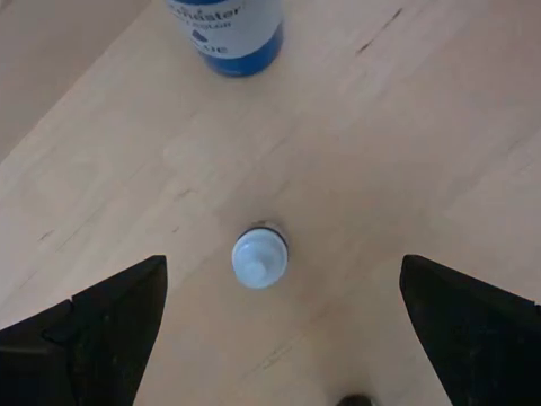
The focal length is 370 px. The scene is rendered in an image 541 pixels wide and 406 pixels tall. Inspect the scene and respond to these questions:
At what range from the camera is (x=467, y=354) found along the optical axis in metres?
0.072

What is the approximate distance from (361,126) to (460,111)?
0.036 meters

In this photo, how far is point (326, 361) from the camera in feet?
0.478

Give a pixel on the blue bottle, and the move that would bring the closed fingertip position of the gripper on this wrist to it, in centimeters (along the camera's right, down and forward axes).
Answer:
(221, 32), offset (-1.5, -6.9, -0.6)

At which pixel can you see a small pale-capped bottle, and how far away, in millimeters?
(259, 258), 111 millimeters

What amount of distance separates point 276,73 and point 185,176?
5.4 cm

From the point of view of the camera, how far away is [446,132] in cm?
14.1

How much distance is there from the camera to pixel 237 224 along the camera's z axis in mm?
145

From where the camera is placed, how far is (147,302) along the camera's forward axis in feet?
0.282

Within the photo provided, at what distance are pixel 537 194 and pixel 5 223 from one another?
8.41 inches

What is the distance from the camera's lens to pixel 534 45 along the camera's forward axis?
0.138 m

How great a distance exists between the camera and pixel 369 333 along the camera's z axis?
0.474ft

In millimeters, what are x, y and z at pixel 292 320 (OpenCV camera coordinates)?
(8, 47, 146)

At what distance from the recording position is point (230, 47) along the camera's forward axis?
0.116m

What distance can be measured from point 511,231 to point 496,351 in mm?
91

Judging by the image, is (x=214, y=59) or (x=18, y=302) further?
(x=18, y=302)

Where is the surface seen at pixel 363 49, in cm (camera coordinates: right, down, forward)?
(3.5, -5.8, 14.1)
